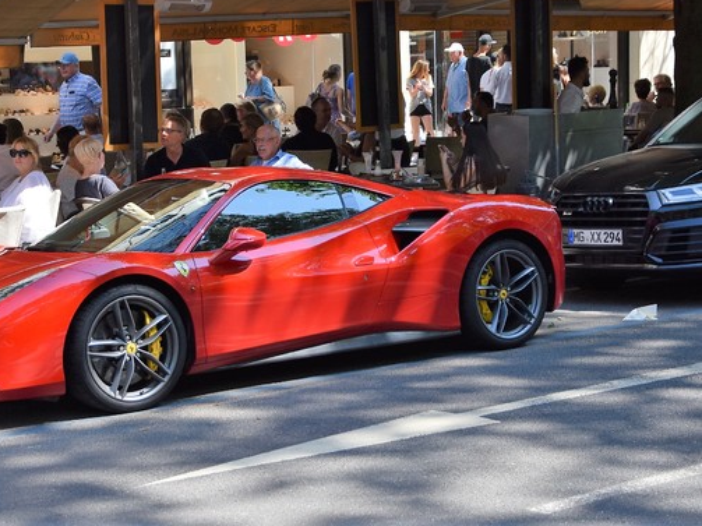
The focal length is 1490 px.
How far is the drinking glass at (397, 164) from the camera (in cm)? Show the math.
Endpoints: (397, 150), (398, 179)
Physical span ≈ 29.4 cm
Span in the image = sqrt((398 - 397)^2 + (179 - 150)^2) = 29 px
Distance from the camera = focal length * physical span / span in the image = 1490 * 29.4 / 29 = 1510.6 cm
